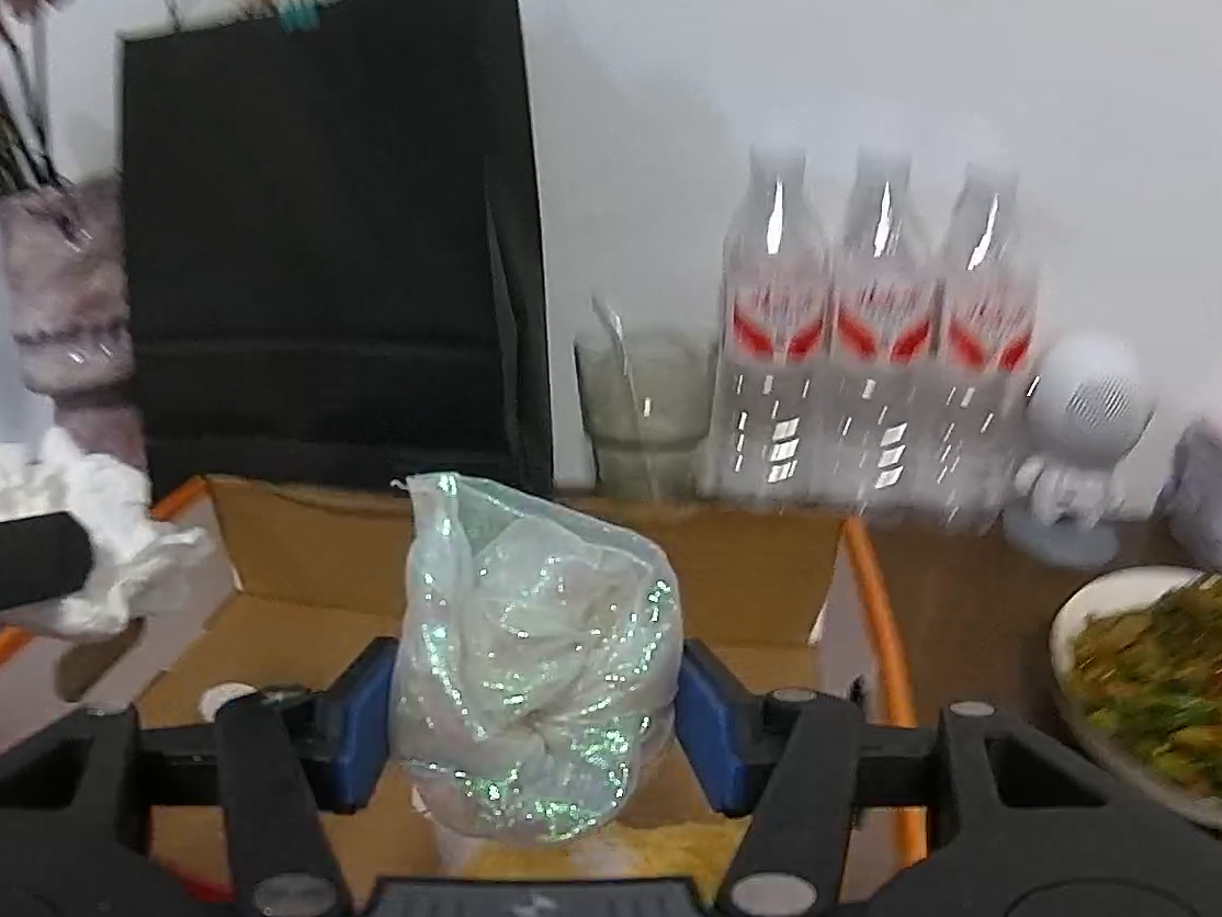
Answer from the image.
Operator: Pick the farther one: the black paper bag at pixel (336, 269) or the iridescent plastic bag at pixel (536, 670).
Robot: the black paper bag
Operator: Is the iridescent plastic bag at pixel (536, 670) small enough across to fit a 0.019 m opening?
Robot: nope
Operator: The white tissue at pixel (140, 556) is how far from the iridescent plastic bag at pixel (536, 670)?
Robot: approximately 0.124 m
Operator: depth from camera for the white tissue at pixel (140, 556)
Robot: approximately 0.191 m
